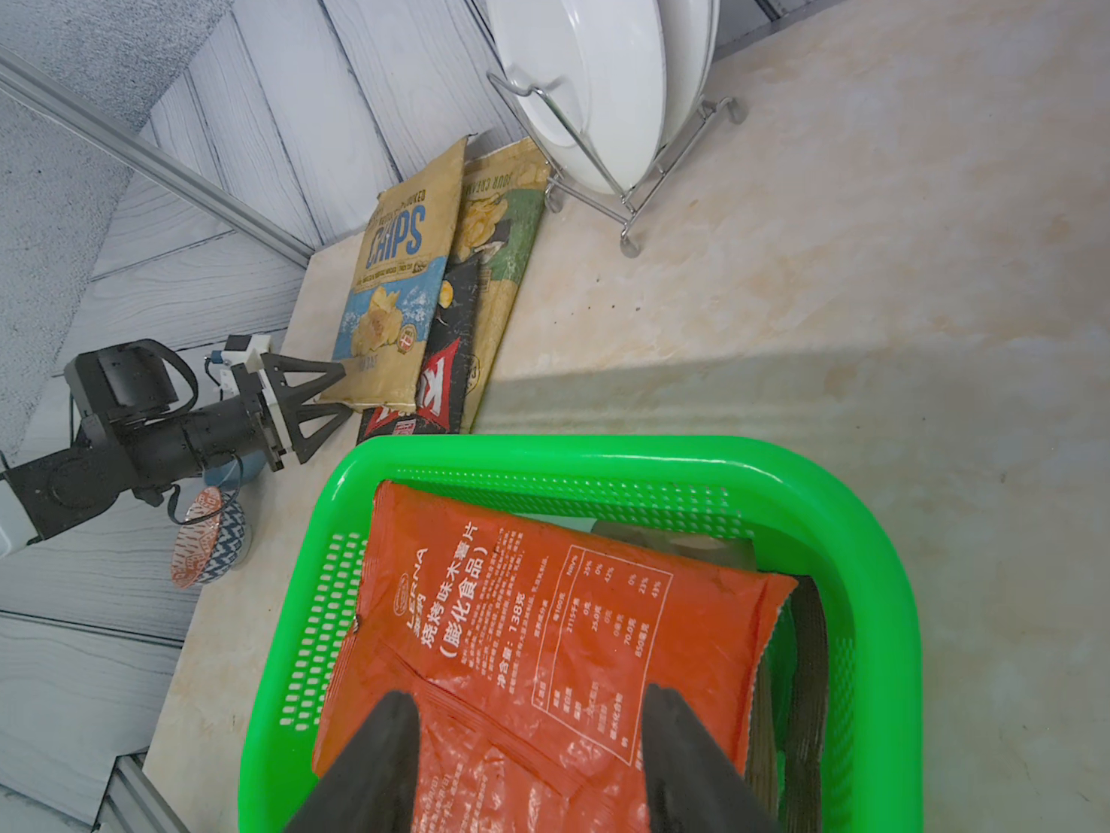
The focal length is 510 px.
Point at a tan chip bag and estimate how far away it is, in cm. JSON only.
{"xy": [413, 223], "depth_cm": 53.9}
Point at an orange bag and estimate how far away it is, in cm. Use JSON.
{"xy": [523, 621], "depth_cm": 25.2}
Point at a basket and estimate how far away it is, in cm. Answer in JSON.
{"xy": [718, 486], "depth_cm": 21.7}
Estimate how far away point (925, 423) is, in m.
0.249
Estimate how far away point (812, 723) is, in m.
0.219
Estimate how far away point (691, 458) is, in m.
0.218
